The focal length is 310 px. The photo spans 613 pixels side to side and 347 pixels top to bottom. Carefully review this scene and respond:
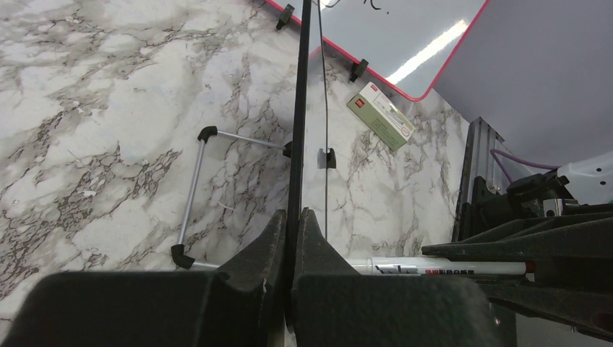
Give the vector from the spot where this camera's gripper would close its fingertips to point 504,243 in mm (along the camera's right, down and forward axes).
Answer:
(111, 16, 16)

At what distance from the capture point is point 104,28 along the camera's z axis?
0.347 meters

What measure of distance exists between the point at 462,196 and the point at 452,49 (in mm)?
260

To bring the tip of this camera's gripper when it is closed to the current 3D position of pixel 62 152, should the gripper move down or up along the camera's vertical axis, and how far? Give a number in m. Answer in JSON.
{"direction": "up", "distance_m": 0.040}

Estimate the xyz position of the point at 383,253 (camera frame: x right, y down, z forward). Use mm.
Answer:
(96, 99, 409)

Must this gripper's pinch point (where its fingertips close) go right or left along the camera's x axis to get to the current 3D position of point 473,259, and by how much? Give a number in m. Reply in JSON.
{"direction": "right", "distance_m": 0.103}

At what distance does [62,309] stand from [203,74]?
400 millimetres

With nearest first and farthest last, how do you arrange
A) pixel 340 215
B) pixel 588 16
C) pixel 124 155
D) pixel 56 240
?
pixel 56 240
pixel 124 155
pixel 340 215
pixel 588 16

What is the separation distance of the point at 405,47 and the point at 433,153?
199 millimetres

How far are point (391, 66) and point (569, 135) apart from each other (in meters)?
0.504

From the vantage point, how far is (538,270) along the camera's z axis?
17.9cm

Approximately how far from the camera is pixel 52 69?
11.70 inches

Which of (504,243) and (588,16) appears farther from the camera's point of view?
(588,16)

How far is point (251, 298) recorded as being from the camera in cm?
4.5

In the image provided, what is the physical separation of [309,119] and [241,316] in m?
0.141

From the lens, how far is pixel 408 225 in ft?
1.506

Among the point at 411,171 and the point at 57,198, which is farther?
the point at 411,171

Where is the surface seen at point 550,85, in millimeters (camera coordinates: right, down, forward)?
(520, -198, 669)

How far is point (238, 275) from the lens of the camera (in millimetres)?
76

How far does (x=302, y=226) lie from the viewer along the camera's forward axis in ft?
0.391

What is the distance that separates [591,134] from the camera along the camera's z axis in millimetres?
700

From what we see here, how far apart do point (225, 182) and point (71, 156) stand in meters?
0.138

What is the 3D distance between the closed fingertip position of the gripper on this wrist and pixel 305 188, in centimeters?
1.5

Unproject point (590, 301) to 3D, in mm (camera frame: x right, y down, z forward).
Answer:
(127, 56, 141)

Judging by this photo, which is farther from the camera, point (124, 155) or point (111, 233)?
point (124, 155)

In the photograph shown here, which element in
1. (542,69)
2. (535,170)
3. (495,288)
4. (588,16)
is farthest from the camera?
(535,170)

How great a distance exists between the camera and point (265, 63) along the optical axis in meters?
0.459
